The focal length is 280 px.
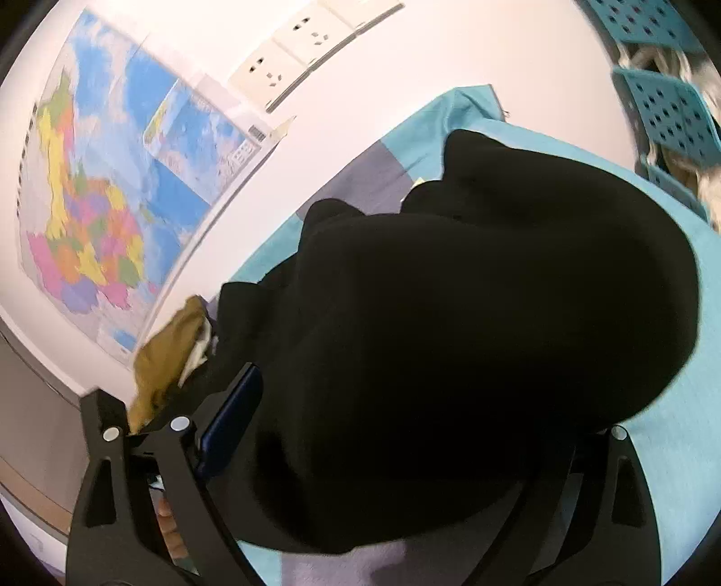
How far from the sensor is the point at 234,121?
1.007 feet

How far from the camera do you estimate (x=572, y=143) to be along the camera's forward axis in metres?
0.261

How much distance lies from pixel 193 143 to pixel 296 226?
0.219 meters

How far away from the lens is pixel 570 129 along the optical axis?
25.4 centimetres

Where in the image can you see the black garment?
(473, 293)

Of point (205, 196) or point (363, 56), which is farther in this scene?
point (205, 196)

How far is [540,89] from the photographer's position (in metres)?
0.248

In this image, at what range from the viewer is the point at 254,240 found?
1.422ft

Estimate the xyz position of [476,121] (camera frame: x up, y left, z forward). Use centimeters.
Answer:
(23.0, -15.4, 29.4)

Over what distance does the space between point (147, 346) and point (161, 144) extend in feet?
1.202

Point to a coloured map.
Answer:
(99, 189)

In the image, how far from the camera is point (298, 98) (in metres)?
0.296

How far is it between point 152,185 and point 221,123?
0.571 ft

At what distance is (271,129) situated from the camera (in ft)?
1.057

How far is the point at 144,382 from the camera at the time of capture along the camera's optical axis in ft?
1.190

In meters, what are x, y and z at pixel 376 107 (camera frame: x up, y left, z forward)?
(0.248, -0.022, 0.308)

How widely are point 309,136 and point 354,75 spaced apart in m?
0.107

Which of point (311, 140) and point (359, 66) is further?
point (311, 140)
